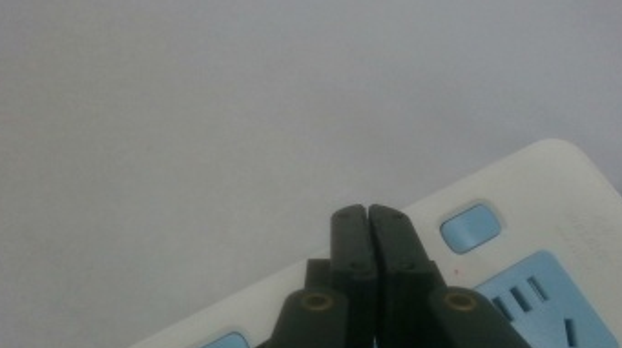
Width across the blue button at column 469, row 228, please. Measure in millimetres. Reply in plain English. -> Something like 11 mm.
